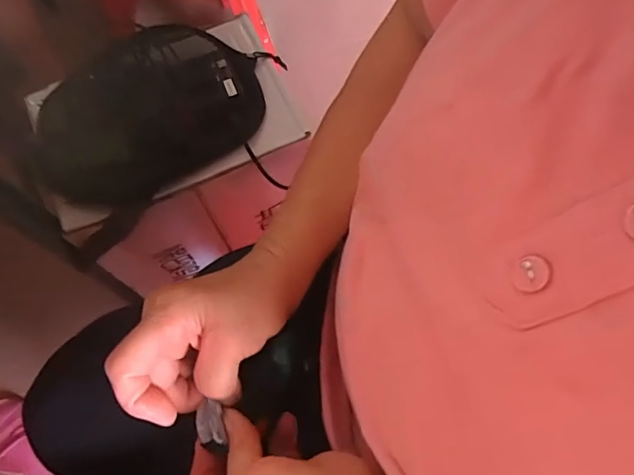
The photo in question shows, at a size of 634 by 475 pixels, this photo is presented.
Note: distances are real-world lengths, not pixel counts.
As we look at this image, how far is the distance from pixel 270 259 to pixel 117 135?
38.9 cm

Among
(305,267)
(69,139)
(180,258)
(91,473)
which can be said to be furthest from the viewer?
(180,258)

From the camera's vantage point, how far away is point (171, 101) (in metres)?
0.60

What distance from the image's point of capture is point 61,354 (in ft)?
1.47

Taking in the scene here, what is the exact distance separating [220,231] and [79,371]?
0.31 meters

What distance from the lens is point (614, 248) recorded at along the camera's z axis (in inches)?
5.97

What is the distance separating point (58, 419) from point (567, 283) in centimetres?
44.0

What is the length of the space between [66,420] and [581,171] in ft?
1.49

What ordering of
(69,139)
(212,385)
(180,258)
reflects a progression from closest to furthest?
(212,385) → (69,139) → (180,258)

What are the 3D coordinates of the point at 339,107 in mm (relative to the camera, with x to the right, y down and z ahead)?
(17, -96, 365)

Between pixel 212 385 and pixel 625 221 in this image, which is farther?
pixel 212 385

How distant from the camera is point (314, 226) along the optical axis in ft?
1.08

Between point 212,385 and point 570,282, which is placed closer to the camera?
point 570,282

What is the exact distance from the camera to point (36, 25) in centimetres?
94.8

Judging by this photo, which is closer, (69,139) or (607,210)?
(607,210)

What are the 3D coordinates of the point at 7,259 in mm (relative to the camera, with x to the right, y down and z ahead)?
(-669, 48, 1078)

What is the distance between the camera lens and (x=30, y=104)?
648mm

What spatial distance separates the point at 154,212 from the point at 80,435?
0.848 ft

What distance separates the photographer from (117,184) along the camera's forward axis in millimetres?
610

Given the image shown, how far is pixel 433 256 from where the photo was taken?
0.21 meters

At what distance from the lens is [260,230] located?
0.78 metres

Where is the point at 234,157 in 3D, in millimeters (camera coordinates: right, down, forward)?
(-103, -100, 615)
